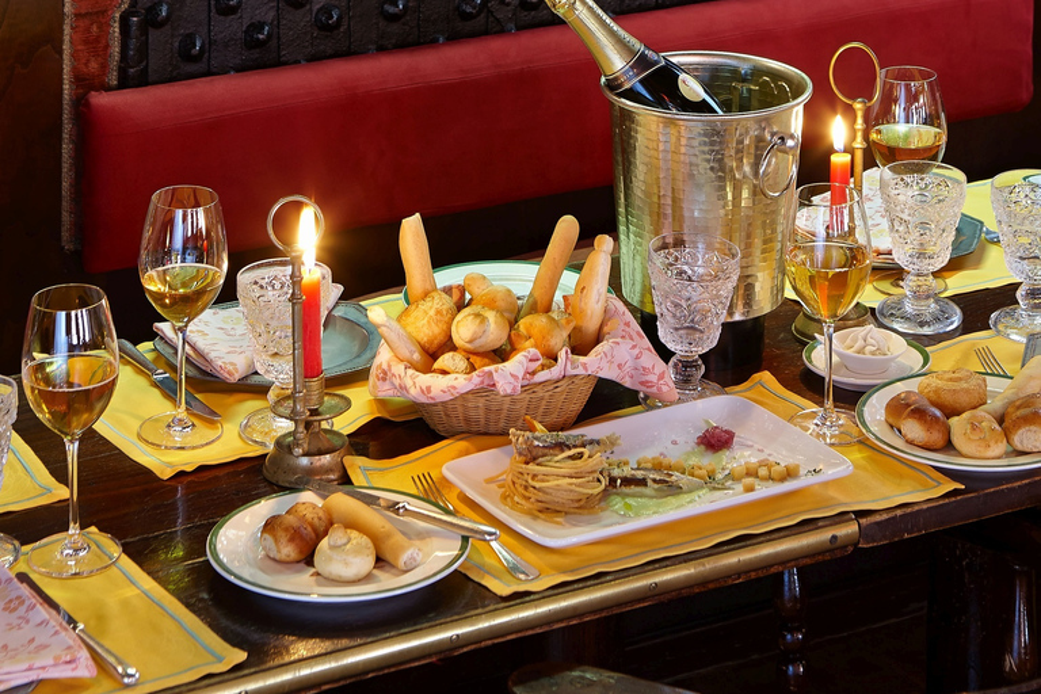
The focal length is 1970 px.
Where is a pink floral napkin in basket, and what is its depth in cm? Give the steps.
Position in the image: (523, 368)
Opposite edges: (369, 384), (659, 357)
Size in the image = sqrt((659 - 369)^2 + (384 - 357)^2) = 291 px
Real size ≈ 24.4 cm
Depth = focal length * real size / size in the image = 1970 * 24.4 / 291 = 165.2 cm
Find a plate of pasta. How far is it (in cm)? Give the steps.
Position in the image: (641, 469)
Opposite edges: (450, 481), (845, 457)
Size in the image = sqrt((845 - 450)^2 + (481 - 457)^2) = 396 px
Real size ≈ 31.5 cm
Depth = focal length * real size / size in the image = 1970 * 31.5 / 396 = 156.7 cm
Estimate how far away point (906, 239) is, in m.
1.90
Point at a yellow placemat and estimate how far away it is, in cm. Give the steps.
Position in the image: (671, 536)
Opposite edges: (357, 481), (958, 487)
Size in the image = sqrt((958 - 357)^2 + (487 - 481)^2) = 601 px
Real size ≈ 47.8 cm
Depth = focal length * real size / size in the image = 1970 * 47.8 / 601 = 156.7 cm
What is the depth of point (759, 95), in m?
1.86
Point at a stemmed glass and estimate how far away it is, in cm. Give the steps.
Position in the image: (71, 404)
Opposite edges: (68, 285), (73, 575)
Size in the image = sqrt((73 - 68)^2 + (575 - 285)^2) = 290 px
Real size ≈ 21.7 cm
Depth = focal length * real size / size in the image = 1970 * 21.7 / 290 = 147.4 cm
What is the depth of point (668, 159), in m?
1.75
